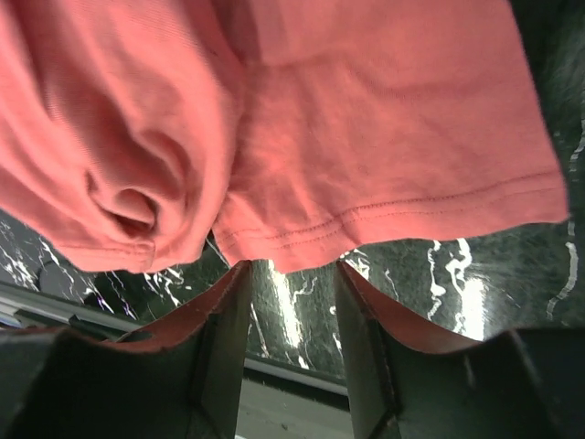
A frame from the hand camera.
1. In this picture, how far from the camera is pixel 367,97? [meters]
0.149 meters or so.
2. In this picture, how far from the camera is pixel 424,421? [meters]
0.058 meters or so.
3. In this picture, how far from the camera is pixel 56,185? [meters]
0.168 meters or so.
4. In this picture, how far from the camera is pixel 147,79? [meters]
0.128 meters or so.
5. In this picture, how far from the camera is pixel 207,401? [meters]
0.078 meters or so.
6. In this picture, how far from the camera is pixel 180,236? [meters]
0.215 meters or so.
